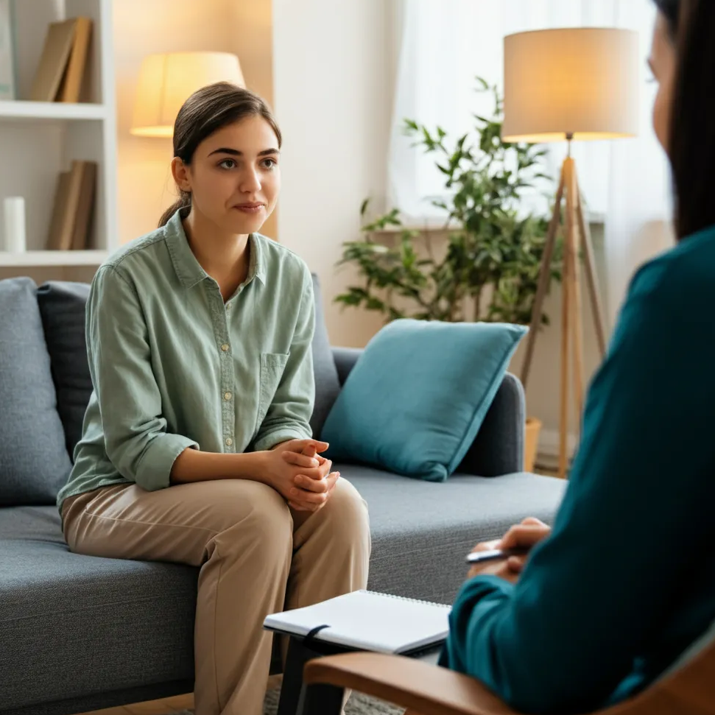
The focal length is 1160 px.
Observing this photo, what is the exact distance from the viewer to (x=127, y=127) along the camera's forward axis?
4.67 m

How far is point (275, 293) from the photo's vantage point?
2.16m

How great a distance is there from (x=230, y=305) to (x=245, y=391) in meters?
0.16

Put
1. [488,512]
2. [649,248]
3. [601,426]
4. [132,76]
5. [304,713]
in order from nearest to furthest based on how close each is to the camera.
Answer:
[601,426] → [304,713] → [488,512] → [649,248] → [132,76]

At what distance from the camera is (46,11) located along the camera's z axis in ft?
13.9

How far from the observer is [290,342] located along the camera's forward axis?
215 centimetres

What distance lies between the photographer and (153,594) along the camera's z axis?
1804 mm

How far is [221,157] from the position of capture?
2018mm

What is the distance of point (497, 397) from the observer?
257 centimetres

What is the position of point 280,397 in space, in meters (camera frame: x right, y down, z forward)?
(-0.14, 0.07, 2.14)

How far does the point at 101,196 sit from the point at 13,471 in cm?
201

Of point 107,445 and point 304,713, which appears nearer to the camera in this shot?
point 304,713

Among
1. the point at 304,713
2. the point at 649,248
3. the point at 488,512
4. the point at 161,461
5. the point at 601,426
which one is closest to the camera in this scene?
the point at 601,426

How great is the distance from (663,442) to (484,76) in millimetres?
3987

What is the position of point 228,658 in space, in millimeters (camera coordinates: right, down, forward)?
(-193, 451, 1742)

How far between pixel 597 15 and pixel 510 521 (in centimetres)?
234

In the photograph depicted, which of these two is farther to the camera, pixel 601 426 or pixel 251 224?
pixel 251 224

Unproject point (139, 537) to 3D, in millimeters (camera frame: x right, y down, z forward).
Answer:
(-349, 289, 1859)

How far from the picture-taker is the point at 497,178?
398 centimetres

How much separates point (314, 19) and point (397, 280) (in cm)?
126

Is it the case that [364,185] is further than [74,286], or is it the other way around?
[364,185]

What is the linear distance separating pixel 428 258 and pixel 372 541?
2.73m

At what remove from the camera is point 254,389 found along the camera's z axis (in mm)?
2075
